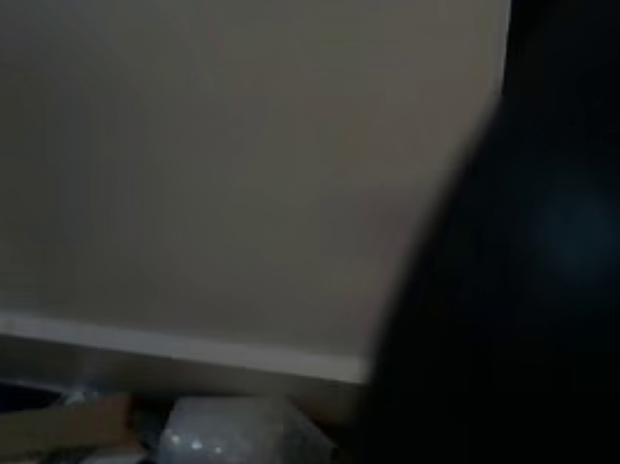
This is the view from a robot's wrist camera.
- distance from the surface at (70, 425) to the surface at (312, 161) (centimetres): 32.3
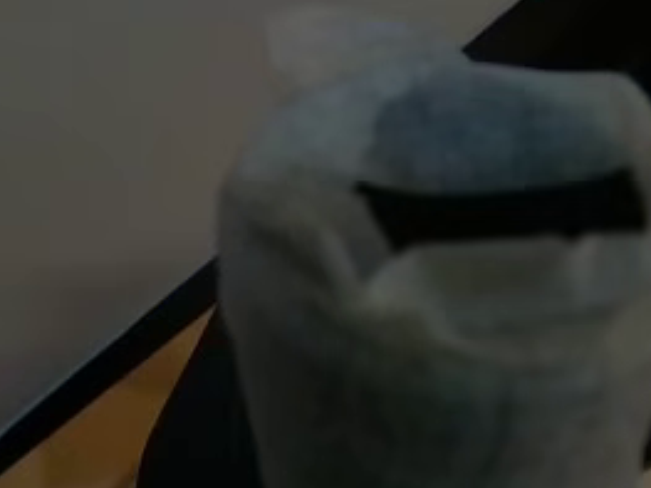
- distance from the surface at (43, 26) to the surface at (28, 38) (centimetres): 0.8
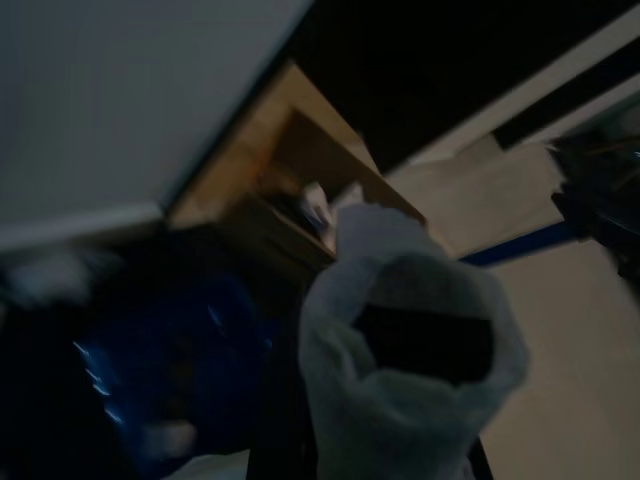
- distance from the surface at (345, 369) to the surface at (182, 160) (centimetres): 48.8
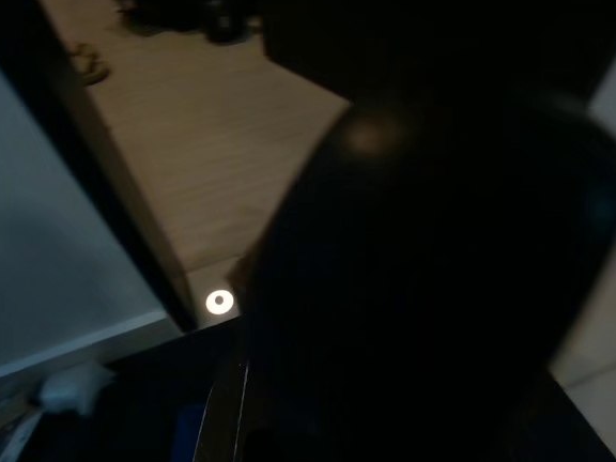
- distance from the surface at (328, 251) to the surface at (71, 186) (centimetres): 47.0
